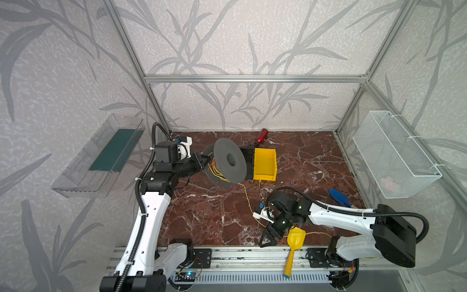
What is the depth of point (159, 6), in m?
0.741
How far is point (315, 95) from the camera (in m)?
1.077
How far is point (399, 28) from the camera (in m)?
0.770
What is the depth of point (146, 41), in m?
0.837
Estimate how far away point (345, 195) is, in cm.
94.3
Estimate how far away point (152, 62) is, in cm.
91.2
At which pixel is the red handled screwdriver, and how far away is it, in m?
(263, 134), 1.167 m
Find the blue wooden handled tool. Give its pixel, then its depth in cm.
(341, 198), 92.4 cm
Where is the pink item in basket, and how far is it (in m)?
(387, 182), 0.744 m
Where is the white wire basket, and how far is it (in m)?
(402, 164), 0.631 m
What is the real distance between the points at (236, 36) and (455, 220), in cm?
107.6
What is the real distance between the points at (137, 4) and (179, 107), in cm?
52.4
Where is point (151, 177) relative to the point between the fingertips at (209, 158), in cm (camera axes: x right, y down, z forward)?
-10.8, 3.5, -23.8
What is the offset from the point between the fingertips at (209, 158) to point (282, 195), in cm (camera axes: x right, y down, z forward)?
28.1, 13.3, -6.8
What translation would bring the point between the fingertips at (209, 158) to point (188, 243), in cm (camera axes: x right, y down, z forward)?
-6.3, 30.8, -6.7
